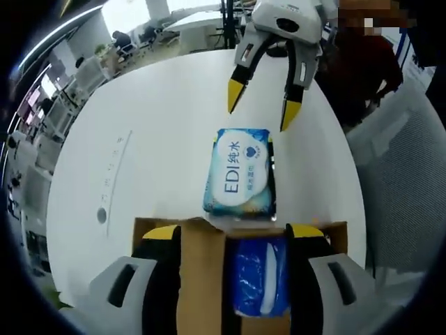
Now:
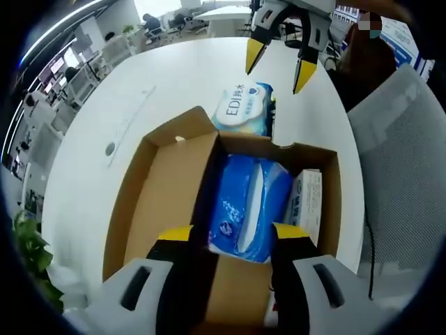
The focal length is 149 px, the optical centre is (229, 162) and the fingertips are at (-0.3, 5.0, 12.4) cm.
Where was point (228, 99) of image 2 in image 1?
[224, 167]
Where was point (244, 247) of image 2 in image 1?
[266, 310]
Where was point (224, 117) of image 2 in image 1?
[223, 196]
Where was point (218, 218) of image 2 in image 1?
[240, 295]
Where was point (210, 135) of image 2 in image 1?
[217, 238]
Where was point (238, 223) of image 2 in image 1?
[259, 297]
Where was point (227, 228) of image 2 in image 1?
[250, 301]
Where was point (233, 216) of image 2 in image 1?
[253, 292]
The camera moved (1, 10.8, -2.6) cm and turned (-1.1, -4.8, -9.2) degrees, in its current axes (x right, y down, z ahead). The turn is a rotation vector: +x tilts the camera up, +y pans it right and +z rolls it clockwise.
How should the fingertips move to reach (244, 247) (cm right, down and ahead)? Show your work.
Same point in image 1: (266, 310)
Lens distortion: too large to triangulate
Depth ≈ 14.3 cm
Right of the camera ≈ 1.6 cm
Down from the camera ≈ 9.3 cm
Offset = (right, down, depth) - fingertips = (1.6, 9.3, 14.3) - (-0.3, 5.0, 12.4) = (1.9, 4.3, 1.9) cm
Would the fingertips close on that exact spot? no
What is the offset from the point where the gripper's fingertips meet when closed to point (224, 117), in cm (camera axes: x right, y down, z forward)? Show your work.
Same point in image 1: (223, 196)
Lens distortion: small
With the camera's turn undone = (223, 196) rotated by (1.1, 4.8, 9.2) degrees = (230, 193)
Shift in y = 193 - 117 = 76 px
Pixels from centre = 193 - 162 = 31 px
Depth = (focal length * move down - pixels from centre * move ahead) / shift = (149 * 10.8 - 31 * (-2.6)) / 76 = (1609.2 - (-80.6)) / 76 = 1689.8 / 76 = 22.2 cm
Right of the camera ≈ -0.8 cm
Down from the camera ≈ -6.9 cm
Offset = (right, down, depth) - fingertips = (-0.8, -6.9, 22.2) - (-0.3, 5.0, 12.4) = (-0.5, -11.9, 9.8) cm
Would the fingertips close on that exact spot? no
